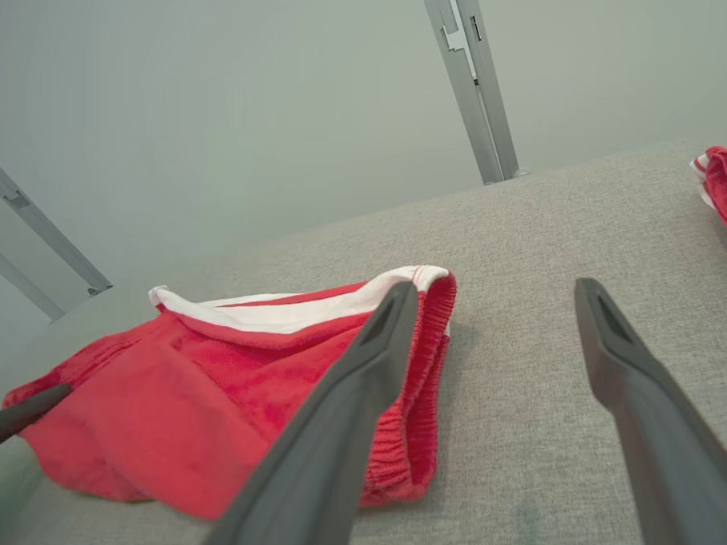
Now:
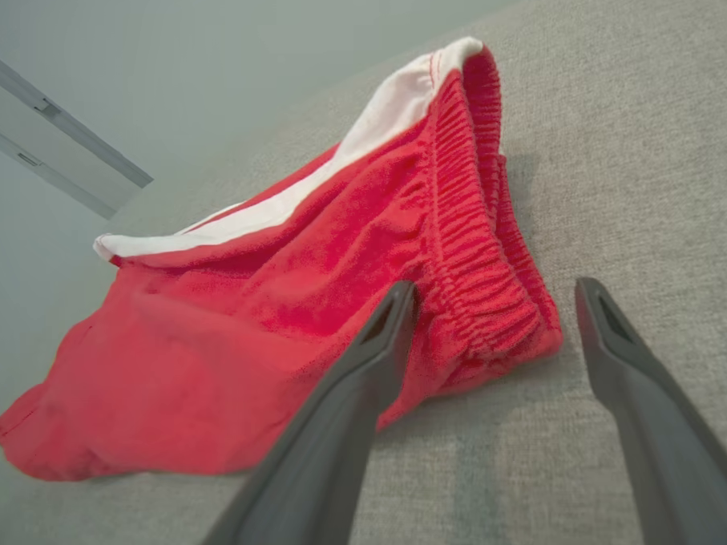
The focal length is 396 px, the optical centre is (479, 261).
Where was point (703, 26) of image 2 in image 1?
[557, 254]
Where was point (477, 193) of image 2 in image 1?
hidden
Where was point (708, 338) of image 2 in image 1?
[517, 477]
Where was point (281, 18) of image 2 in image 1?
[268, 162]
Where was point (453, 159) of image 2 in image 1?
hidden
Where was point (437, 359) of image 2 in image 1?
hidden
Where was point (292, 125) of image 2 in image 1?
[263, 268]
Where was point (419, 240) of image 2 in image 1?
hidden
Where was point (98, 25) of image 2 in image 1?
[97, 142]
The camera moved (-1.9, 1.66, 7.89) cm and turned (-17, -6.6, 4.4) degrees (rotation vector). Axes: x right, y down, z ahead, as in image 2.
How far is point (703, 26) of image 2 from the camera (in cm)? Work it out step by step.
Match in image 1: (557, 254)
Lens distortion: small
With the camera's turn undone = (557, 254) rotated by (17, 6.6, -4.4) degrees = (606, 121)
Disparity in x = 606 - 703 = -97 px
Pixels from centre = 606 - 479 = 127 px
Depth = (focal length * move right - pixels from centre * move ahead) / disparity = (396 * (-1.9) - 127 * 7.89) / (-97) = (-752.4 - 1002.03) / (-97) = -1754.43 / (-97) = 18.1 cm
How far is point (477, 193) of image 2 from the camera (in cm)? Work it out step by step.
Match in image 1: hidden, so can't triangulate
Depth ~ 11.0 cm
